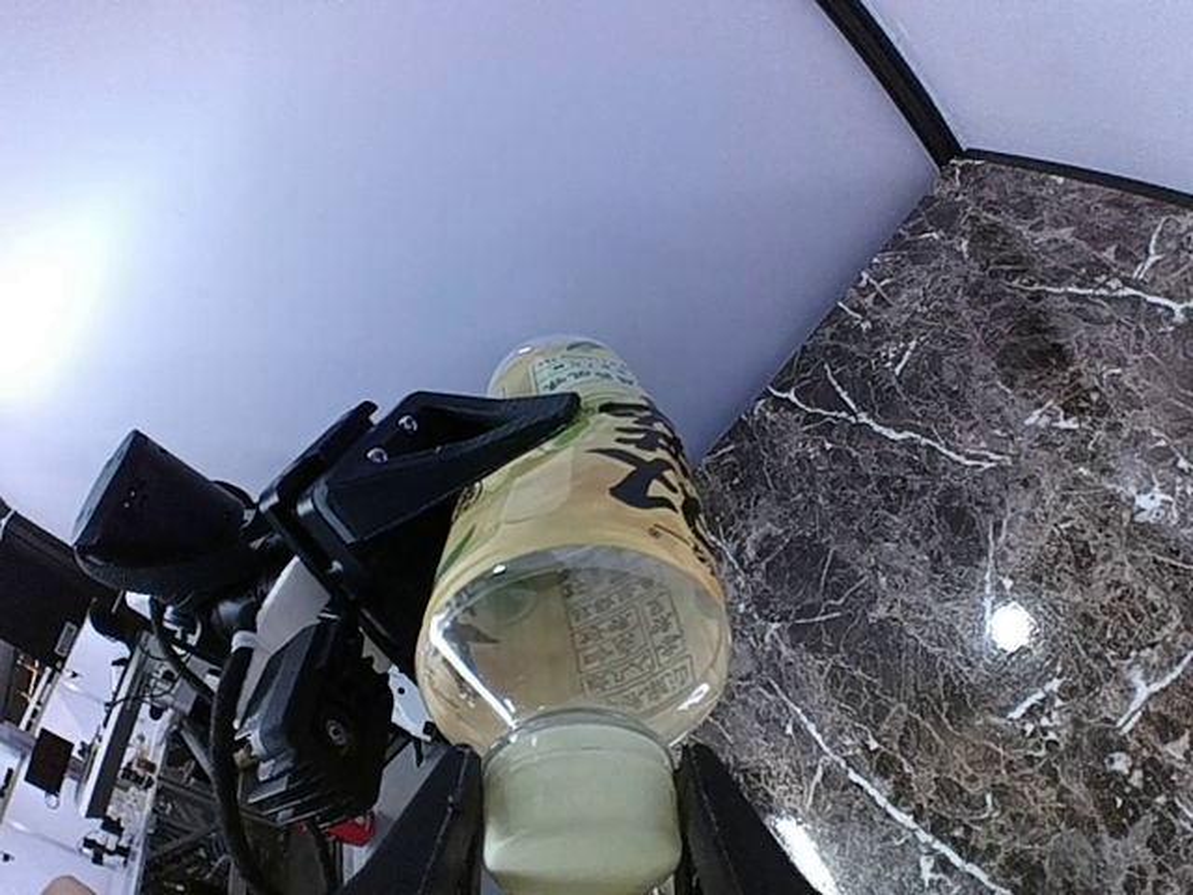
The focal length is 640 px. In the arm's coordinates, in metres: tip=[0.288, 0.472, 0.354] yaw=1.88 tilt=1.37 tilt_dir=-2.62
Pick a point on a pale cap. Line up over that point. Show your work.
Pale cap: at (578, 810)
Spot straight below the gripper: (1020, 850)
Gap right in the picture ≈ 0.006 m (as if seen from straight overhead; perspective puts the point's pixel left of the landing spot)
Gap up in the picture ≈ -0.009 m (as if seen from straight overhead; perspective puts the point's pixel above the landing spot)
Picture right, in the arm's axes = (cos(yaw), sin(yaw)) = (cos(1.88), sin(1.88)) = (-0.304, 0.953)
Picture up, in the arm's axes = (-sin(yaw), cos(yaw)) = (-0.953, -0.304)
Move = gap right * picture right + gap up * picture up = 0.006 * (-0.304, 0.953) + (-0.009) * (-0.953, -0.304) = (0.007, 0.008) m
Target = tip + move = (0.288, 0.472) + (0.007, 0.008) = (0.295, 0.480) m
Distance to move = sqrt(0.007^2 + 0.008^2) = 0.011 m
Lined up to begin with (within 0.02 m)? 0.011 < 0.02, so yes
